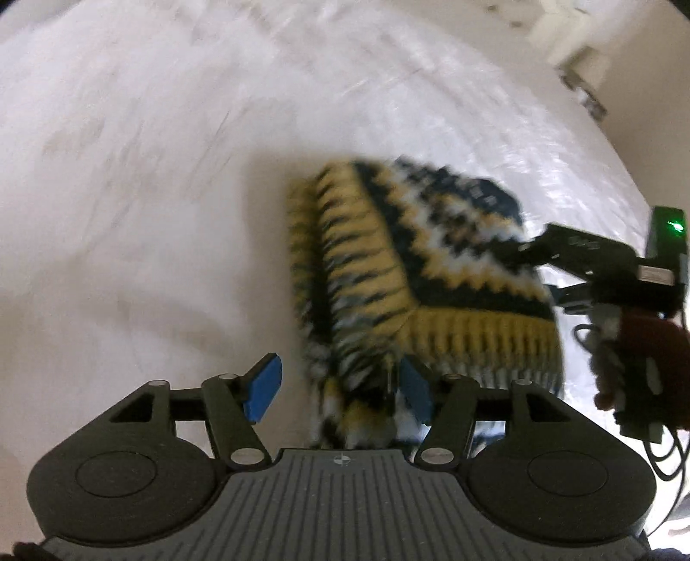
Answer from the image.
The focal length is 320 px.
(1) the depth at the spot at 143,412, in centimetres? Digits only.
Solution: 7.7
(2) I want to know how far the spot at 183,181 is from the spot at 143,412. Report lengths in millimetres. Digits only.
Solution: 148
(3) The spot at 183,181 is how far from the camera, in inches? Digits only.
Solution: 6.9
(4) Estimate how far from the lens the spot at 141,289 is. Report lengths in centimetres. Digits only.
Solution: 14.1
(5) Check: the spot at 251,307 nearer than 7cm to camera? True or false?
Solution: false
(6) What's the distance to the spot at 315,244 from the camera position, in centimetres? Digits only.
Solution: 18.8
